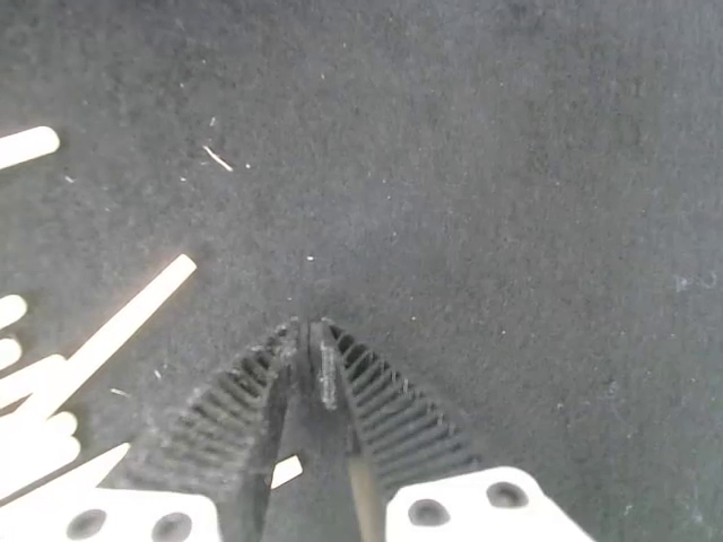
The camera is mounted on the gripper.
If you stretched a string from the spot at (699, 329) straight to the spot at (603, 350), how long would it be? Approximately 3.3 cm
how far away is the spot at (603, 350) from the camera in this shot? Approximately 14.9 cm
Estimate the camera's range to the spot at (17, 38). Approximately 11.5 cm
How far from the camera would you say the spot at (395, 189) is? Approximately 13.4 cm
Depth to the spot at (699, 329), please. Approximately 15.5 cm
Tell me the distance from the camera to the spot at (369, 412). Approximately 10.0 cm
